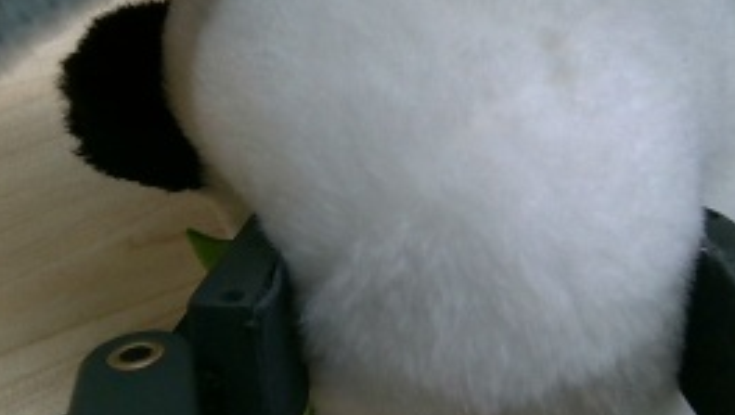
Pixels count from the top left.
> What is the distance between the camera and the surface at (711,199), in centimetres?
The camera is 10.1 cm from the surface at (711,199).
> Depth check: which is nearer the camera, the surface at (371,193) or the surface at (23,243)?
The surface at (371,193).
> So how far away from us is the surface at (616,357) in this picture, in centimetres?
I'd say 9.0 cm.
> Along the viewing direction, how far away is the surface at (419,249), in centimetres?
I'd estimate 9.1 cm.
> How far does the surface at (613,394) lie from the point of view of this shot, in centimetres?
Around 9.2 cm.
